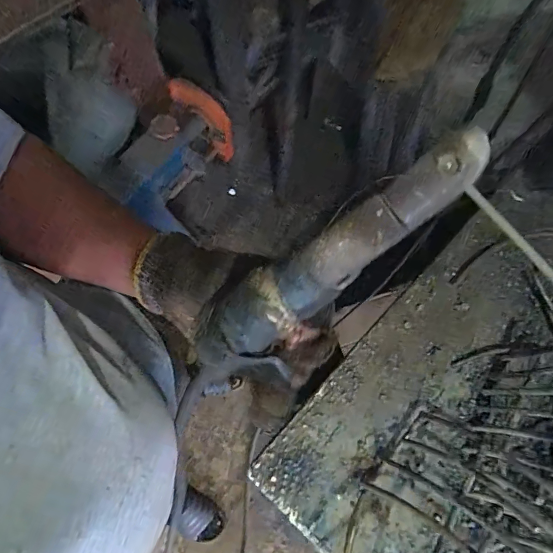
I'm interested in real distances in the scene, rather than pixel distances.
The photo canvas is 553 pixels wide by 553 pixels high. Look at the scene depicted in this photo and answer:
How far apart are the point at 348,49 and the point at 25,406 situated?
1.10 m

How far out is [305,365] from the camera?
0.26 m

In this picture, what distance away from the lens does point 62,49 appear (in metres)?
0.87

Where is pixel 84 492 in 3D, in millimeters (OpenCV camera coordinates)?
(-112, 126, 237)

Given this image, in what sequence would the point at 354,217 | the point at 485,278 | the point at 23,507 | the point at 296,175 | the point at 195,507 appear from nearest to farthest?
the point at 354,217
the point at 23,507
the point at 485,278
the point at 195,507
the point at 296,175

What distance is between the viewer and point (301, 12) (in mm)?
944

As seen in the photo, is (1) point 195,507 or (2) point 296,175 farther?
(2) point 296,175

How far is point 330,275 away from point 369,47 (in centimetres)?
103.0

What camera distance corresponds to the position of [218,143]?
3.393ft

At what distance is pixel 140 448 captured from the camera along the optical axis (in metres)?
0.28

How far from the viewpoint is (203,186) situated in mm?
1404

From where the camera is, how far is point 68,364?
0.838ft

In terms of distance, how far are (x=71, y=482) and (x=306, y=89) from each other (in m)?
1.22

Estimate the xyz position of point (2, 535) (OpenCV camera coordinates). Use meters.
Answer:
(-0.131, 0.124, 0.195)

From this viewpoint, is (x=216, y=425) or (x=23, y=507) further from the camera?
(x=216, y=425)

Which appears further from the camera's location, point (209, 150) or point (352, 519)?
point (209, 150)

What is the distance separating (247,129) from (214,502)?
113.7cm

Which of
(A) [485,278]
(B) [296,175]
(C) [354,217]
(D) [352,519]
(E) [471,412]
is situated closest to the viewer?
(C) [354,217]

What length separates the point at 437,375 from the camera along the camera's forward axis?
0.38 meters

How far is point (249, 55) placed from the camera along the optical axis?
3.505 feet

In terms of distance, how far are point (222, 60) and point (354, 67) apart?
14.65 inches

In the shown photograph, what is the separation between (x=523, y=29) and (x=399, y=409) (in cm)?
68.2

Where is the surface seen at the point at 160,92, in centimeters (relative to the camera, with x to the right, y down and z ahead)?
(-28.4, -45.1, 99.6)
